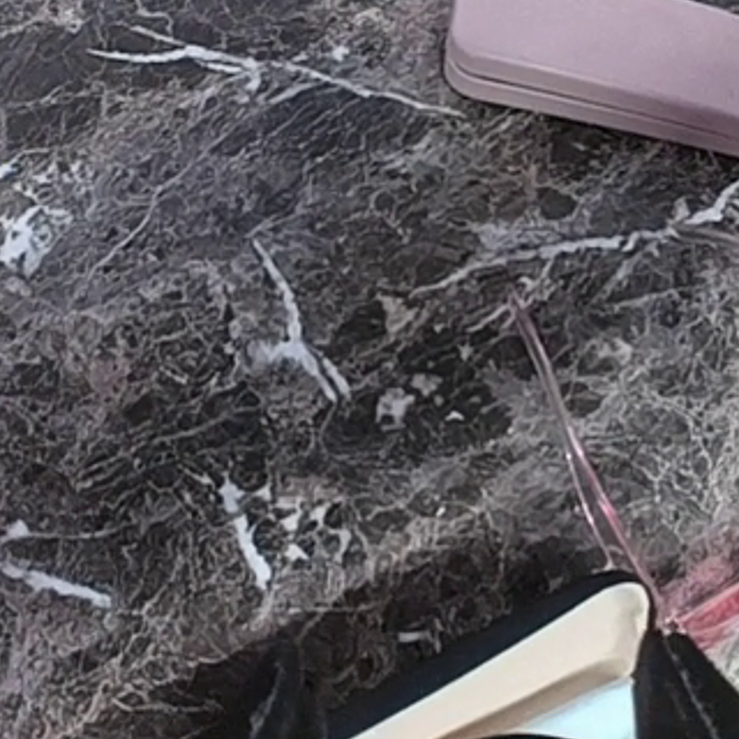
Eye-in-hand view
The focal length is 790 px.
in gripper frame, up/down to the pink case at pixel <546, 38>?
Aligning the fingers with the pink case at pixel <546, 38>, as seen in the wrist camera, takes a vertical move of 3.7 cm up.
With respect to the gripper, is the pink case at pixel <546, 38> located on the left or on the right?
From the hand's current position, the pink case at pixel <546, 38> is to the right.
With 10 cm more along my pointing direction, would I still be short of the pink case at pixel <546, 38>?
Yes
